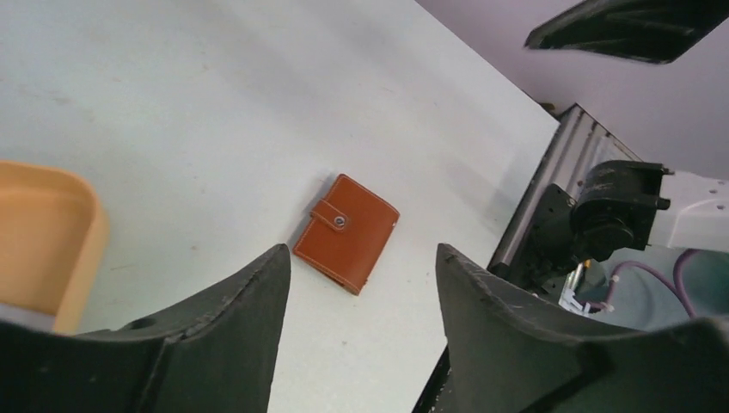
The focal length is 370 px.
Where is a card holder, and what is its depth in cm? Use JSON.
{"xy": [340, 244], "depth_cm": 36.2}
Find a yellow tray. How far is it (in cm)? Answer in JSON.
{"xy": [54, 219], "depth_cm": 29.8}
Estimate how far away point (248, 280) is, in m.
0.102
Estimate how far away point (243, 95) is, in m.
0.417
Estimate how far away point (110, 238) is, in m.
0.311
